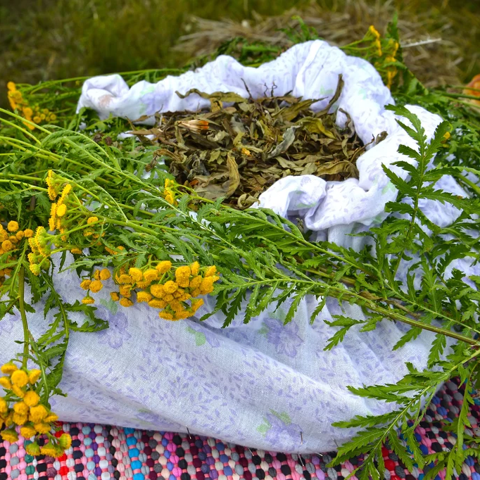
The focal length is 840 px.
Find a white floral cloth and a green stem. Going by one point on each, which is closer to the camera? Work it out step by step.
White floral cloth: at (190, 352), depth ~ 53.2 cm
Green stem: at (24, 317), depth ~ 48.1 cm
Compare the depths: 48.1 < 53.2
Answer: green stem
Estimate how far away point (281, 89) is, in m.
0.661
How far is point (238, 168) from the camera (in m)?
0.586
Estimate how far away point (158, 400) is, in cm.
52.8
